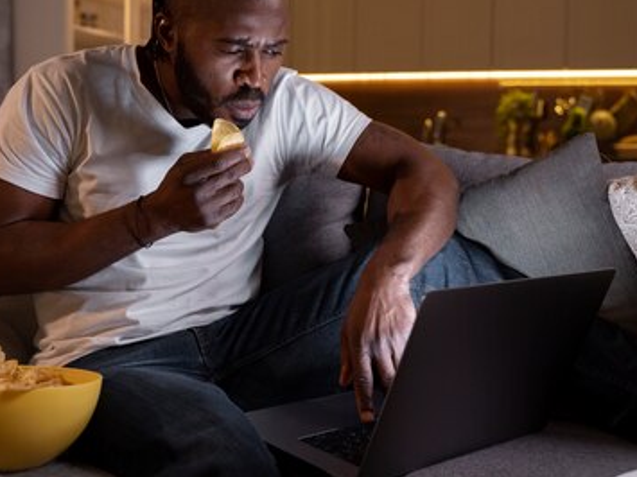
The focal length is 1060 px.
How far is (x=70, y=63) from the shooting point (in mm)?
1704

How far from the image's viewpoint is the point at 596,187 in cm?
178

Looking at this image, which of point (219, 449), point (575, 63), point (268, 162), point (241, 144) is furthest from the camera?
point (575, 63)

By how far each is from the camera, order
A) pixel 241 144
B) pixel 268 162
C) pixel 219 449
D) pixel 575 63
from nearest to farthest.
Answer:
pixel 219 449
pixel 241 144
pixel 268 162
pixel 575 63

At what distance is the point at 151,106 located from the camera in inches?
66.1

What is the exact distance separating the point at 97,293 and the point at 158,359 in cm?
14

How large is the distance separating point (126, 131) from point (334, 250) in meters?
0.45

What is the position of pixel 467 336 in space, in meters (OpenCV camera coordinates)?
(0.16, 0.11, 1.17)

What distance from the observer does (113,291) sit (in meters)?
1.64

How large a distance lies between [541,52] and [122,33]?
2.32m

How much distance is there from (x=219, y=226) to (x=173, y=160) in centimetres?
13

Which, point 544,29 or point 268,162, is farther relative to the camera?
point 544,29

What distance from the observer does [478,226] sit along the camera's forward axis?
5.80ft

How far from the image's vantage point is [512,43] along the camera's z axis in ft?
19.8

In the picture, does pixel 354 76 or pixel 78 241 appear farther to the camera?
pixel 354 76

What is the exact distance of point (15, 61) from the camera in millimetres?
5155

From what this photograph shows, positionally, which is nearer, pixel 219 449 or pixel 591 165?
pixel 219 449

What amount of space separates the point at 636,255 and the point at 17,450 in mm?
1010

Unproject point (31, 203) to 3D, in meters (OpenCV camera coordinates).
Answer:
(-0.44, -0.05, 1.63)

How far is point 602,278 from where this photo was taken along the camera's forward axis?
1.33 metres

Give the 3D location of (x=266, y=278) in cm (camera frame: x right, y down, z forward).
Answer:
(-9, 7, 190)

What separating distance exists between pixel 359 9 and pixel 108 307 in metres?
4.98

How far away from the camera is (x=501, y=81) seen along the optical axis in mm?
6227
